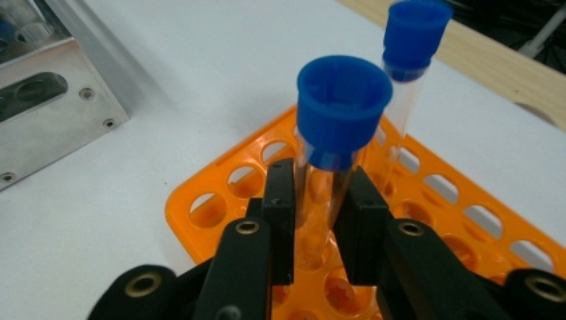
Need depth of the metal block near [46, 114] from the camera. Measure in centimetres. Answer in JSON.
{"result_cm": 18.3}
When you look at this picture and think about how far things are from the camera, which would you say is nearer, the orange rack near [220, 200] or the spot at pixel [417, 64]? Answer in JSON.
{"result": "spot at pixel [417, 64]"}
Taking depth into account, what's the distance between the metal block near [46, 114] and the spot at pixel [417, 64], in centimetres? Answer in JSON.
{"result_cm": 21.3}
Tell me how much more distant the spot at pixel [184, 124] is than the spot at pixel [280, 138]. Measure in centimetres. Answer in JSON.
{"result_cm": 6.7}
